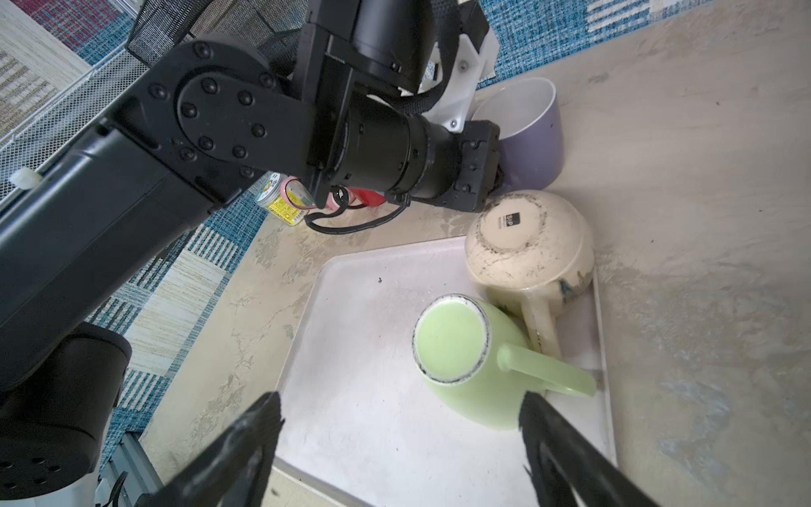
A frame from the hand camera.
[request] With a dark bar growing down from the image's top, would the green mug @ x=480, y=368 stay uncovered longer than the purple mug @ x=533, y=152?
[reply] Yes.
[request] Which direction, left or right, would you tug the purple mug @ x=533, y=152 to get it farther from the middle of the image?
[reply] Right.
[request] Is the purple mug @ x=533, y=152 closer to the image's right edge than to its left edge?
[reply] Yes.
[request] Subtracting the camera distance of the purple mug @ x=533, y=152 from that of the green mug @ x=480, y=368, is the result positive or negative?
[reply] Negative.
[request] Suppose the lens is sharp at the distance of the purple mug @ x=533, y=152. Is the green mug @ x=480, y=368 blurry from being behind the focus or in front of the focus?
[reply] In front of the focus.
